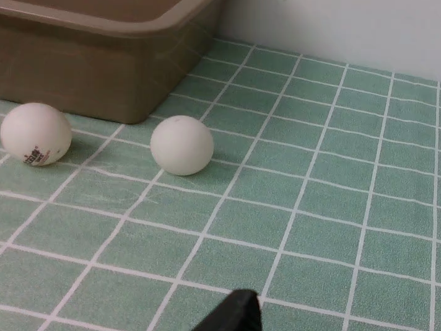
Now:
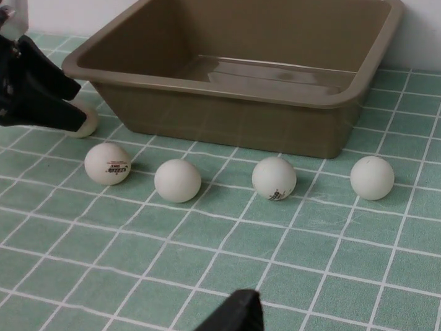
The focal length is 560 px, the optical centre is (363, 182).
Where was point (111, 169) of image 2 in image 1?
out of view
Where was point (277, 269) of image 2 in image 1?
[14, 255]
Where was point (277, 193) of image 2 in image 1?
[36, 152]
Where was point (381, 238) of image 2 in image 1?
[185, 222]
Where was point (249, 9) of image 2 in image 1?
out of view
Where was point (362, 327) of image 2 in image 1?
out of view
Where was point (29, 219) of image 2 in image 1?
out of view
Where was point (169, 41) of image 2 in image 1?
out of view
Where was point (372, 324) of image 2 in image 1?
out of view
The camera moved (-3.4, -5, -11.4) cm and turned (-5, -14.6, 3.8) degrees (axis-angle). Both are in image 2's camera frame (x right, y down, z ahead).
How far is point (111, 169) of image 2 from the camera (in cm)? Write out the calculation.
Same point in image 1: out of view, so can't triangulate
Depth ~ 53.1 cm
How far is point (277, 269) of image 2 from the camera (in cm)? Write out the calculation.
Same point in image 1: (14, 255)
Lens distortion: small
Without the rotation = (14, 255) rotated by (5, 14.6, -3.8) degrees = (193, 216)
Shift in x = 193 - 277 = -84 px
Pixels from centre = 193 - 363 = -170 px
Depth = (focal length * move right - pixels from centre * move ahead) / shift = (560 * (-3.4) - (-170) * (-11.4)) / (-84) = (-1904 - 1938) / (-84) = -3842 / (-84) = 45.7 cm
